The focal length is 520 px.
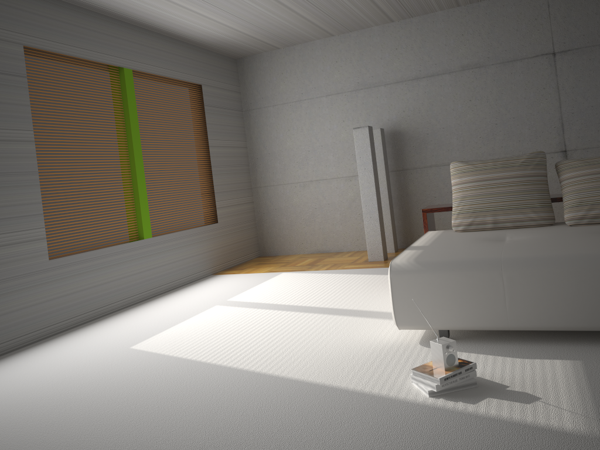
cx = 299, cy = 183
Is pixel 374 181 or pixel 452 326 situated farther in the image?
pixel 374 181

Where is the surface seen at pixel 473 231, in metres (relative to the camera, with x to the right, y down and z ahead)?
(1.44, 0.40, 4.30)

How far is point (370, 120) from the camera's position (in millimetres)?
7370

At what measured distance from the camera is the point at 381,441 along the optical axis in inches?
83.7

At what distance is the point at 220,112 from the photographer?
24.8 ft

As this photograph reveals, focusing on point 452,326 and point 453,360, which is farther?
point 452,326

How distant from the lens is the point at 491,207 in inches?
167

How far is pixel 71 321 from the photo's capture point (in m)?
4.78

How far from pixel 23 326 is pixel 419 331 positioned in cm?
324

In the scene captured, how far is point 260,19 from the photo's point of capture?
636cm

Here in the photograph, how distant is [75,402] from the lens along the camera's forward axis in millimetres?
2955

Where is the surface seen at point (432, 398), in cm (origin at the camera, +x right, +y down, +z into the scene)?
(63, 102, 247)

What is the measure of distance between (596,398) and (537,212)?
2.05 metres

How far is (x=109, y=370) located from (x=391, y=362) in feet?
6.13

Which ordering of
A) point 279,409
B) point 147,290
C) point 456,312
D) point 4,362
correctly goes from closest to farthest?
point 279,409 → point 456,312 → point 4,362 → point 147,290

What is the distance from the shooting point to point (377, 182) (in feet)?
21.4

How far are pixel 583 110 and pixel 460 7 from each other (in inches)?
79.5

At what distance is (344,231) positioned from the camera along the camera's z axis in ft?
25.0

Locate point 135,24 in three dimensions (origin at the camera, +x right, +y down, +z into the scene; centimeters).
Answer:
(-192, -185, 602)

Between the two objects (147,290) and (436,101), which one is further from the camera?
(436,101)

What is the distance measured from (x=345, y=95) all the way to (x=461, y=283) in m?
4.78

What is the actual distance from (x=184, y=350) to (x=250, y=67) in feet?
17.4

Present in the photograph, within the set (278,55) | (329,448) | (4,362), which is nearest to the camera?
(329,448)
